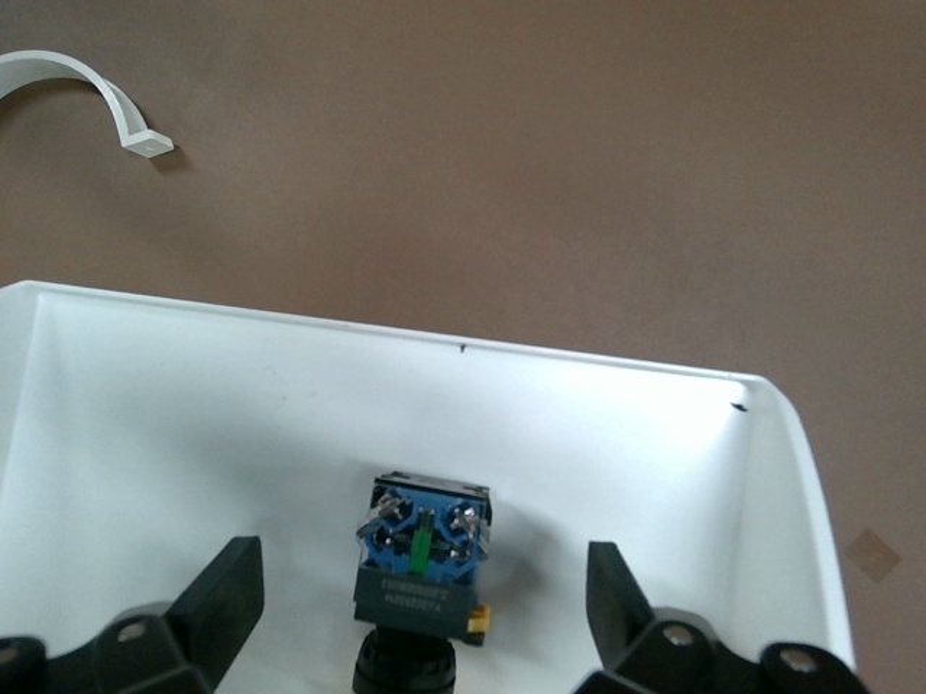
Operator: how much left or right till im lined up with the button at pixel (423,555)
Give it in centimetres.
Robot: Left: 0.2 centimeters
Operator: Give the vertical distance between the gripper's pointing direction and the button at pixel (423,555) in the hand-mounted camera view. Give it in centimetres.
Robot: Down: 0.3 centimeters
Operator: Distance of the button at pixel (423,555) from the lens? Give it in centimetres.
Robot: 16.8 centimeters
